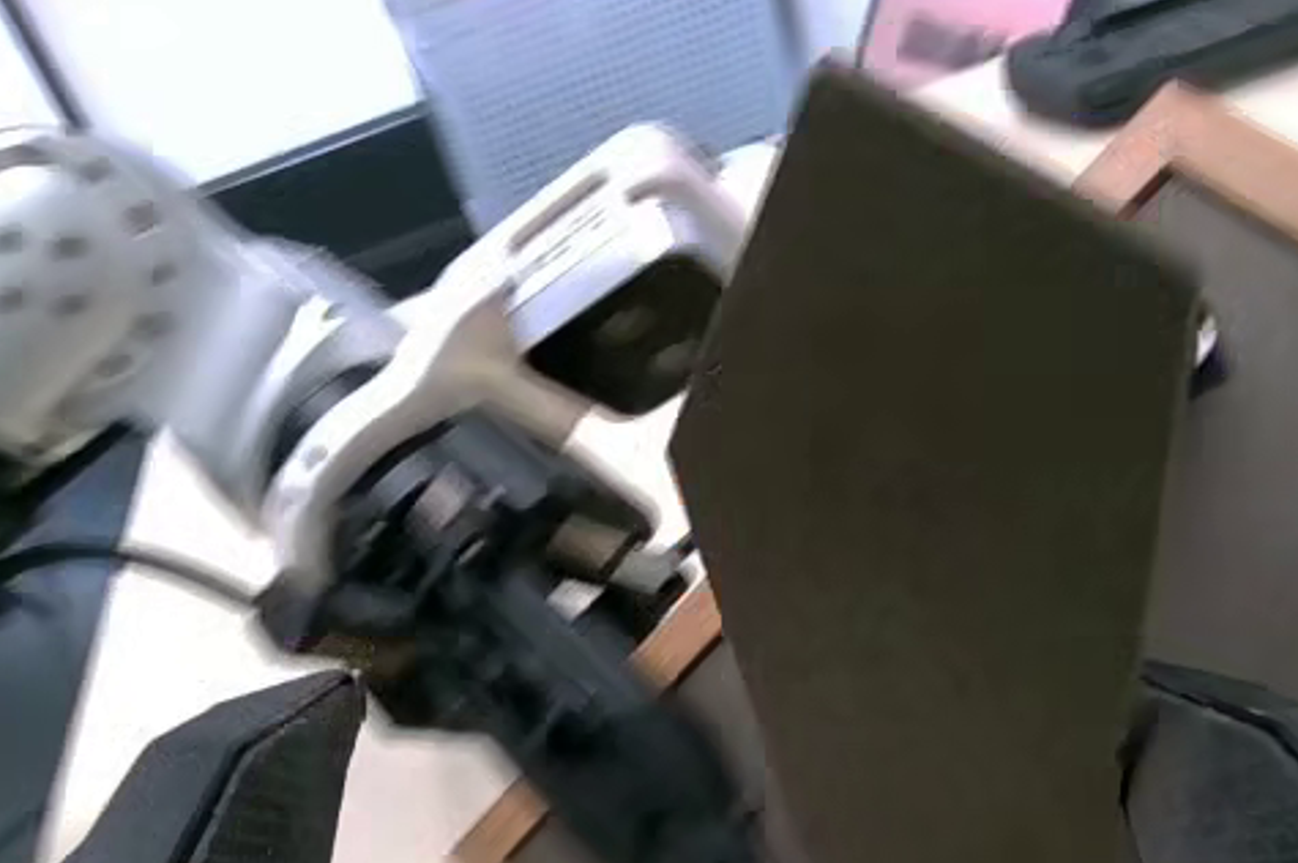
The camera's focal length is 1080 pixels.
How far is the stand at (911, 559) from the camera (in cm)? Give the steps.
Real size ≈ 4.2 cm
Edges: (696, 527), (1147, 596)
Size in pixels = sqrt((1147 - 696)^2 + (596 - 527)^2) = 456 px
Distance from the camera = focal length * real size / size in pixels = 1080 * 4.2 / 456 = 9.9 cm
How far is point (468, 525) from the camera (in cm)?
19.4
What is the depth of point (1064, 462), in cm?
8.8
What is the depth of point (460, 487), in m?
0.20
